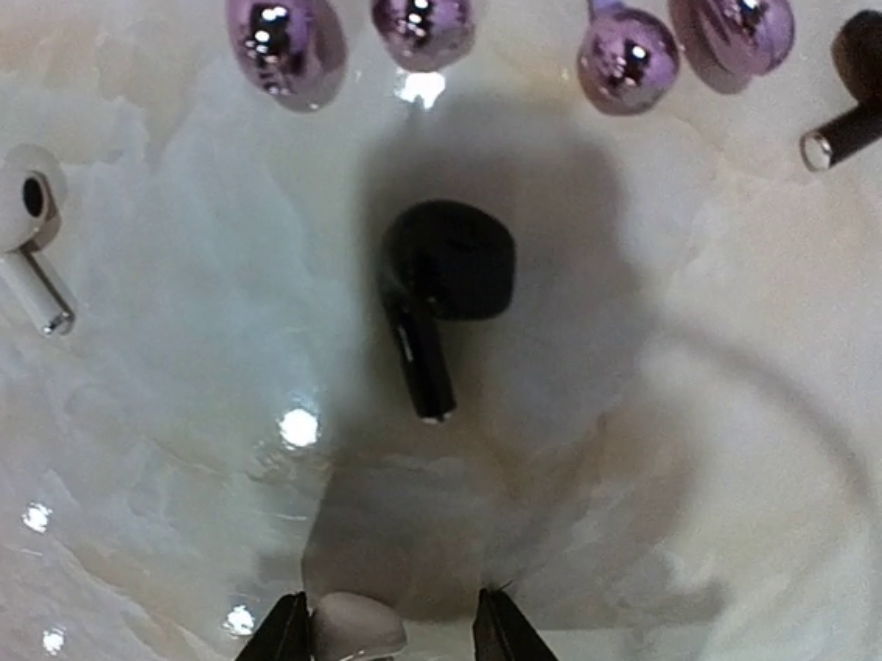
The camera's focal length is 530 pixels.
### Sweeping a ruler's edge bottom-to-top across the picture, which object does it meet first, the black stemmed earbud at pixel 441,285 or the small white earbud at pixel 358,632? Return JSON.
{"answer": "the small white earbud"}

### Shifting my gaze from the small white earbud at pixel 358,632 to the white stemmed earbud at pixel 10,223 in this shot, do my eyes move left or right? Return JSON.
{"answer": "left"}

### After a horizontal mirror of the image, is the white stemmed earbud at pixel 10,223 found to the right or left of the small white earbud at pixel 358,632? Return JSON.
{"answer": "right"}

